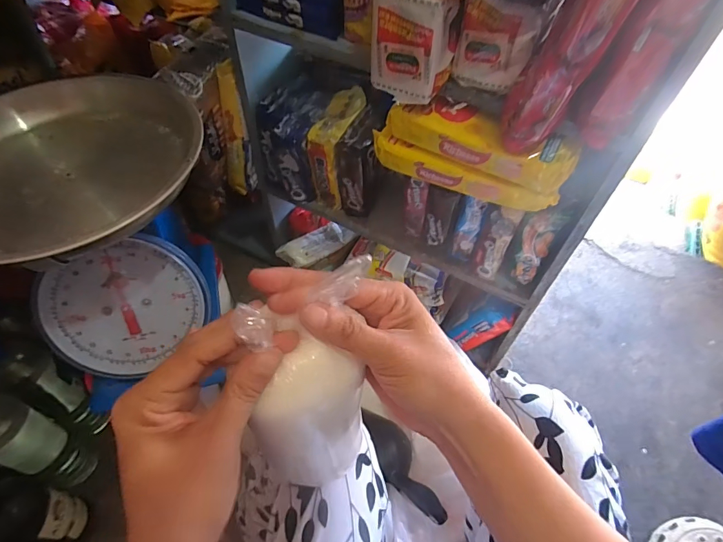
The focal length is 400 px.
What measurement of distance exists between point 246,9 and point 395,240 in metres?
0.420

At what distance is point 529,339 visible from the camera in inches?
38.31

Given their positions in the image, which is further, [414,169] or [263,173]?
[263,173]

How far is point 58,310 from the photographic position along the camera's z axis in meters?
0.548

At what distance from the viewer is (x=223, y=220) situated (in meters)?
1.112

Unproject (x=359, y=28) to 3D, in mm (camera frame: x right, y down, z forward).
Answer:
(-2, -305, 507)

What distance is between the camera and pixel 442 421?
0.223 meters

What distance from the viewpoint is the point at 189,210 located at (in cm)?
107.1

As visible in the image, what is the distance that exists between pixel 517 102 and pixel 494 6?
0.317 feet

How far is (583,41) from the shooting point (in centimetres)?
33.1

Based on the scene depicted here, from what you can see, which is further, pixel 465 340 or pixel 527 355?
pixel 527 355

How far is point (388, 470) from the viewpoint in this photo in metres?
0.561

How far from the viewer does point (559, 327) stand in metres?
0.995

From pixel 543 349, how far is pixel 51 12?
1246 mm

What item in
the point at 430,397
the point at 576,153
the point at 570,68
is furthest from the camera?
the point at 576,153

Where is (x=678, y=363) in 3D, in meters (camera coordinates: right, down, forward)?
(0.745, 0.218, 0.948)

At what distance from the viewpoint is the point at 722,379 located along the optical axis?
0.931 m

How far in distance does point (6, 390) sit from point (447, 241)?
75.3cm

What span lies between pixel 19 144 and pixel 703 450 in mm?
854

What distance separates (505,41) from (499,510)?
0.428m

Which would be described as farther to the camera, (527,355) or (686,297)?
(686,297)

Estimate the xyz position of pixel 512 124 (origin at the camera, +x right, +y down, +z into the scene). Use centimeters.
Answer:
(16.0, -15.6, 42.9)

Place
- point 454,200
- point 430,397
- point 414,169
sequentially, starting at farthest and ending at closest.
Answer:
point 454,200, point 414,169, point 430,397
